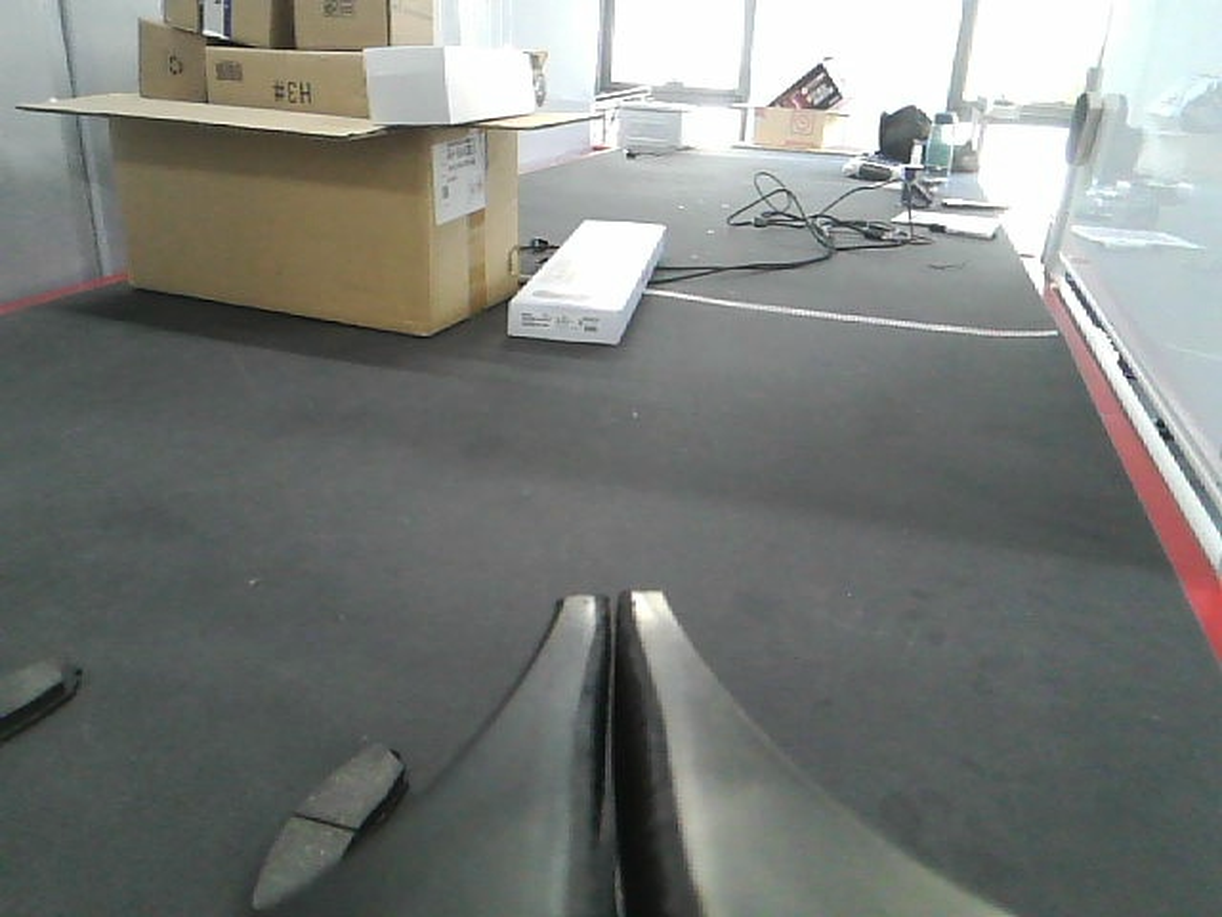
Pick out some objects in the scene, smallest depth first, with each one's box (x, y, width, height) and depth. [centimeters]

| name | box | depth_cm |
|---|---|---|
| gray plastic object | [252, 743, 155, 168] | 45.8 |
| white cardboard box | [363, 46, 174, 80] | 96.7 |
| small brown cardboard box | [206, 46, 163, 71] | 110.1 |
| large brown cardboard box | [23, 96, 494, 238] | 111.8 |
| small brown cardboard box | [137, 19, 69, 82] | 119.2 |
| long white box | [508, 220, 158, 124] | 121.6 |
| black cable | [651, 170, 281, 115] | 224.1 |

